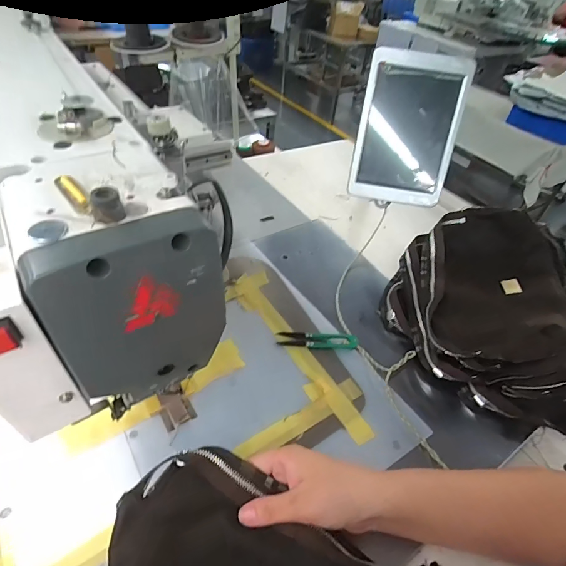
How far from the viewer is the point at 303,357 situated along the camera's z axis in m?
0.46

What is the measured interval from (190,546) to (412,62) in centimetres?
64.0

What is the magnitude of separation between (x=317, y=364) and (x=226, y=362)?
0.370 feet

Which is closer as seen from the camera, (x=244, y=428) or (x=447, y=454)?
(x=244, y=428)

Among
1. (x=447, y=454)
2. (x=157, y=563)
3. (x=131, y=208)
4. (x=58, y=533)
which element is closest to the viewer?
(x=131, y=208)

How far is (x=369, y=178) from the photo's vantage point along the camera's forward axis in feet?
1.94

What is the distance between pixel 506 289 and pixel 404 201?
20.9 cm

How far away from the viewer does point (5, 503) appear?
12.85 inches

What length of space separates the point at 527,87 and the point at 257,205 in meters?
2.14

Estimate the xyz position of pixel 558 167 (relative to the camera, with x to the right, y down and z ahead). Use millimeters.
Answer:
(1591, -668, 2099)

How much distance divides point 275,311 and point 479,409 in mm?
282

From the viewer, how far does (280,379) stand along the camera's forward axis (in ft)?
1.44

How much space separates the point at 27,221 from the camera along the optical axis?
0.788 ft

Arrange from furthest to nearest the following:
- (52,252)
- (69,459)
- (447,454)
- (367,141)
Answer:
(367,141) > (447,454) > (69,459) > (52,252)

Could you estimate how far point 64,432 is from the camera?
0.38 meters

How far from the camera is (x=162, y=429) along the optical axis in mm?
386

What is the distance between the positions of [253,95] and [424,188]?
1330 millimetres

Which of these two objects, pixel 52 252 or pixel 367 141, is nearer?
pixel 52 252

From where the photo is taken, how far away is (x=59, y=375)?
231mm

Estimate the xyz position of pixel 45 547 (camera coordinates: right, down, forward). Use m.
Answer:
(-0.202, 0.225, 0.309)

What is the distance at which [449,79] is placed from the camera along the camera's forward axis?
534 mm

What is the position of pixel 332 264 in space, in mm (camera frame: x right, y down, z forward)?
(80, -30, 585)

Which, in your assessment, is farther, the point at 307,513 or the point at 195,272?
the point at 307,513
